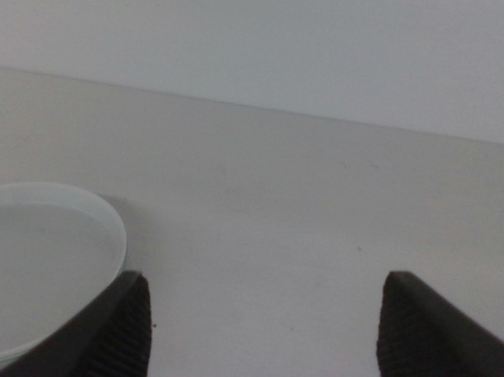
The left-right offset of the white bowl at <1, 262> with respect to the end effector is 20.2 cm left.
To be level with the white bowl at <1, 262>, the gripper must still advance 28.2 cm.
